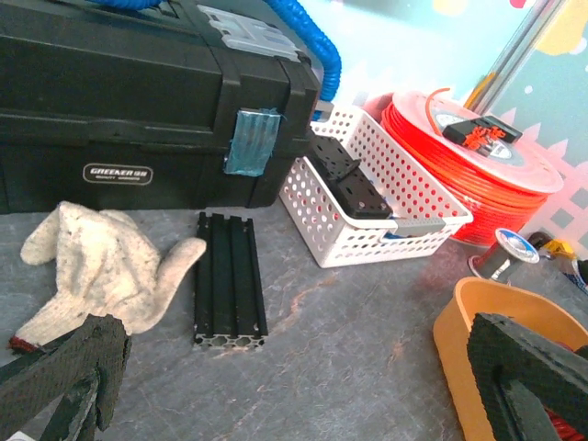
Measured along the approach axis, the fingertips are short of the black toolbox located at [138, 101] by ten inches.
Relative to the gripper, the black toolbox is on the left.
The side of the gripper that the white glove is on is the left.
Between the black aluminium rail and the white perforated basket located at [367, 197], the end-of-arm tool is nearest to the black aluminium rail.
